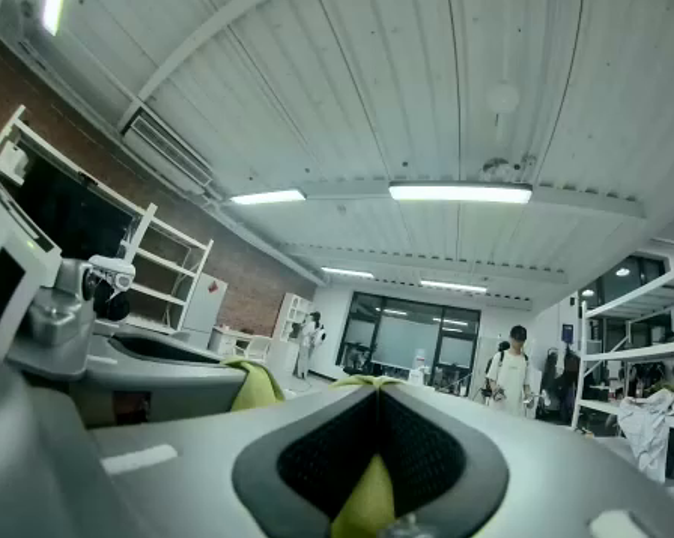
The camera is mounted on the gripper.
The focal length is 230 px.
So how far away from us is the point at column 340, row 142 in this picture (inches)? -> about 76.8 in
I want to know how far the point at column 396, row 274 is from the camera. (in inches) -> about 185.6 in
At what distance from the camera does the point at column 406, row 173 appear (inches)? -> about 80.4 in
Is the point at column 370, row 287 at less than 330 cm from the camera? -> no
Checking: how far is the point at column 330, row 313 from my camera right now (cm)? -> about 589.4 cm
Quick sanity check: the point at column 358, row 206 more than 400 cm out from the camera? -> no
